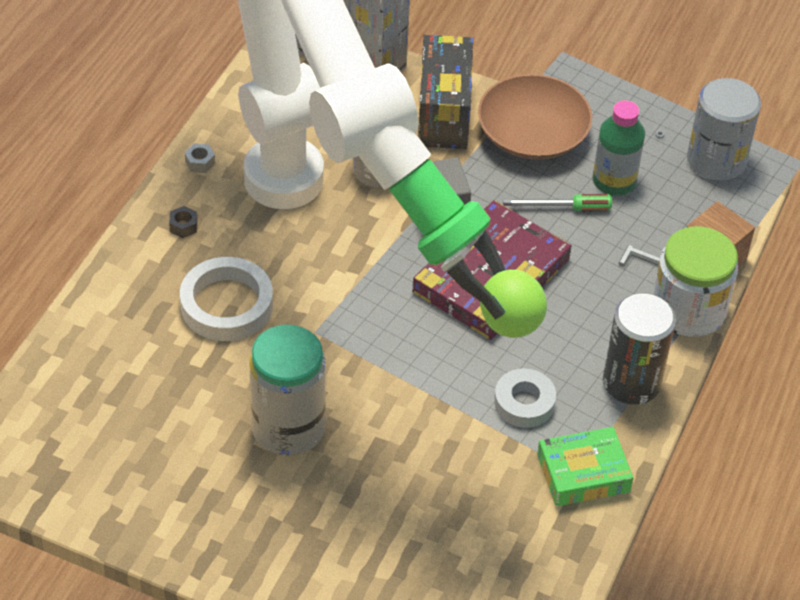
Prompt: How far away does the can at (723, 129) sit from the point where this was shot?
Response: 7.7 ft

Prompt: The jar at (697, 279) — depth?
Response: 7.1 ft

Prompt: Along the viewing direction, how far away is the spot at pixel (281, 304)?
Response: 7.4 ft

Prompt: distance the jar at (697, 279) and the can at (723, 129)
Response: 0.8 ft

Prompt: Depth estimate for the spot at pixel (328, 295), please.
Response: 7.4 ft

Prompt: Say which is more distant from the camera: the spot at pixel (6, 277) or the spot at pixel (539, 400).
Response: the spot at pixel (6, 277)

Prompt: Work out how far the spot at pixel (281, 304) is from the spot at pixel (595, 488).
Response: 1.4 ft

